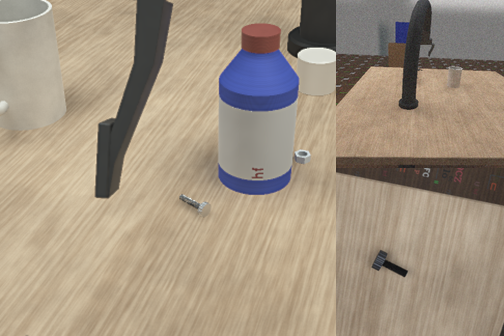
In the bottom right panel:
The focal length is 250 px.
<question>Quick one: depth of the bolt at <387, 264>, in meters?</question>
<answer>0.232 meters.</answer>
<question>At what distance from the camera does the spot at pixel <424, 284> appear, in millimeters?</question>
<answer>252 millimeters.</answer>
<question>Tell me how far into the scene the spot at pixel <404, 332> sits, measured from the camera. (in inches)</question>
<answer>10.0 inches.</answer>
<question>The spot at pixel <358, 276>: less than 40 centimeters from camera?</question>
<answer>Yes.</answer>
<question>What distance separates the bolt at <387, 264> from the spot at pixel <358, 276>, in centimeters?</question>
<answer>3.5 centimeters.</answer>
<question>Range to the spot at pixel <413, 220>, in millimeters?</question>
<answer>243 millimeters.</answer>
